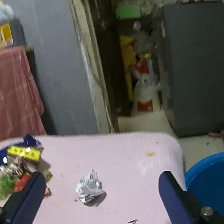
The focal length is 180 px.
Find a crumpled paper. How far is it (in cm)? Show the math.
Position in the image: (90, 187)
Endpoints: (77, 195), (99, 180)
Apparent span = √((99 - 77)² + (195 - 180)²) = 27 px
Physical span ≈ 3.4 cm
Depth = focal length × physical span / apparent span = 180 × 3.4 / 27 = 22.7 cm
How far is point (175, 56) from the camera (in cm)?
86.8
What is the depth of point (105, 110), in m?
0.75
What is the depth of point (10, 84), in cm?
53.3
